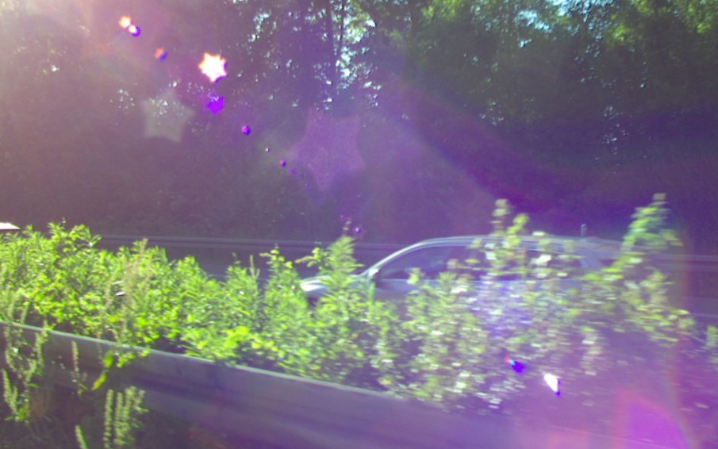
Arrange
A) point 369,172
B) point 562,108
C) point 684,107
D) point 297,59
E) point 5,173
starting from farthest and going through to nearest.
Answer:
point 297,59, point 5,173, point 369,172, point 562,108, point 684,107

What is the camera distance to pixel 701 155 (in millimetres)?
17921

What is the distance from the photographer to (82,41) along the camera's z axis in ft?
122

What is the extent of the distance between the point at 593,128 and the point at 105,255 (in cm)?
1667

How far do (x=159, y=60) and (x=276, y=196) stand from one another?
34.0 feet

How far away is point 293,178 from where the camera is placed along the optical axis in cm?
2600

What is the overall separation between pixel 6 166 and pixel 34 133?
3.91m

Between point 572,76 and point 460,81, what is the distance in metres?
4.92

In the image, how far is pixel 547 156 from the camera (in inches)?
808

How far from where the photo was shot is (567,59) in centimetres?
2536

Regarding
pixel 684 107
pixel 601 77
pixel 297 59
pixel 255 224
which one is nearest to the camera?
pixel 684 107

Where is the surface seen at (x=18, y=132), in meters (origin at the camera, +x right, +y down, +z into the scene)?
(-15.09, -3.93, 34.11)

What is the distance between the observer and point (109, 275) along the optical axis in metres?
6.52

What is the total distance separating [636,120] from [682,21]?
7.64 ft

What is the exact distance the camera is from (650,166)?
18.8 meters

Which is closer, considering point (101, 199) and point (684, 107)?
point (684, 107)

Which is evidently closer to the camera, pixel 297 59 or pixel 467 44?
pixel 467 44

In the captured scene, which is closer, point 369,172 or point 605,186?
point 605,186

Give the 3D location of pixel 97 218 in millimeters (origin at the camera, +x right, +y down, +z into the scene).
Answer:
(-11324, -244, 33636)

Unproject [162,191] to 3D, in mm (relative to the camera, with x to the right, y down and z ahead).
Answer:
(-8023, -1310, 31746)

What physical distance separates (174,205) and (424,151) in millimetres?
12242

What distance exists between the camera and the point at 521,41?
67.6 ft

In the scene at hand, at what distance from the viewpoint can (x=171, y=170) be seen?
32.1 meters
